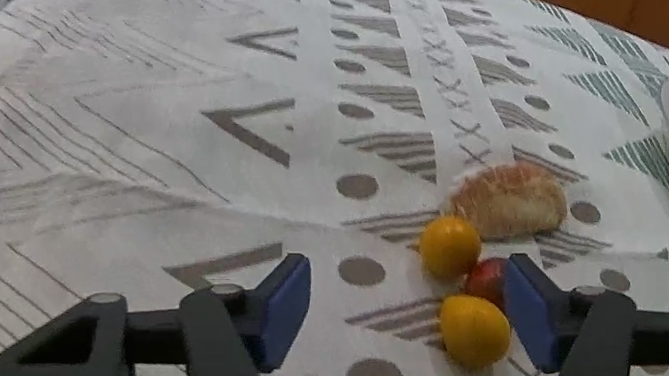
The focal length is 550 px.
- which way would the small orange at pixel x=450, y=243 have to go, left or right, to be in the middle of the frame horizontally?
= left
- Is the small orange at pixel x=450, y=243 too big across to fit between gripper fingers set to 6 centimetres? (Y/N)
= N
